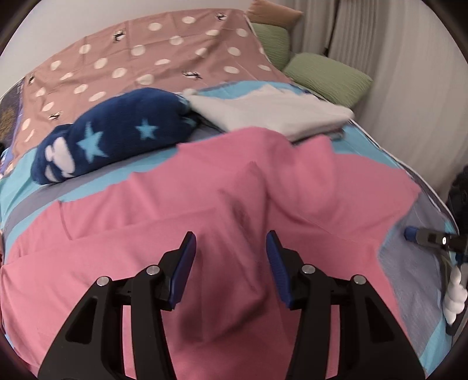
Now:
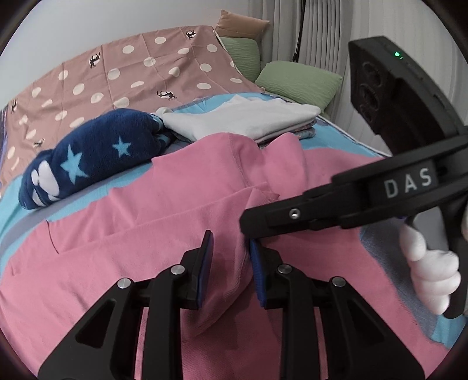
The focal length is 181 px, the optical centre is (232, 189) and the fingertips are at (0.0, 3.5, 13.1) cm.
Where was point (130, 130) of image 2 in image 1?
[156, 113]
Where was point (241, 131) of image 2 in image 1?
[275, 127]
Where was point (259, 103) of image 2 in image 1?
[293, 98]
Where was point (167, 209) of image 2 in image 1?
[193, 201]
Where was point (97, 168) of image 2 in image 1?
[117, 148]
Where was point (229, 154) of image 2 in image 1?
[263, 151]
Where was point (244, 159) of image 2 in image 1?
[277, 157]
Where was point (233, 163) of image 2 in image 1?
[266, 161]
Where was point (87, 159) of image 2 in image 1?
[106, 139]
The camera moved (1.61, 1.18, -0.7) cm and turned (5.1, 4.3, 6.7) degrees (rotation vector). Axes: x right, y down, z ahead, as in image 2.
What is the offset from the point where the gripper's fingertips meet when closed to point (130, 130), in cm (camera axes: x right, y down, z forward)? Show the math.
Same point in image 1: (156, 113)
Lens distortion: too large to triangulate
Depth ≈ 19.0 cm
Right of the camera ≈ -12.7 cm
Down from the camera ≈ -7.4 cm
From the fingertips = (right, down, depth) - fingertips = (-12.7, -7.4, 19.0) - (0.0, 3.5, 13.1) = (-12.7, -10.9, 5.9) cm
If I closed now, would that point be between the fingertips? no
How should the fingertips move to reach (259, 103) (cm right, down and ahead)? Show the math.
Same point in image 1: (293, 98)
Lens distortion: too large to triangulate
Depth ≈ 30.6 cm
Right of the camera ≈ 5.2 cm
Down from the camera ≈ -16.0 cm
From the fingertips = (right, down, depth) - fingertips = (5.2, -16.0, 30.6) - (0.0, 3.5, 13.1) = (5.2, -19.5, 17.5) cm
If I closed now, would that point be between the fingertips? no
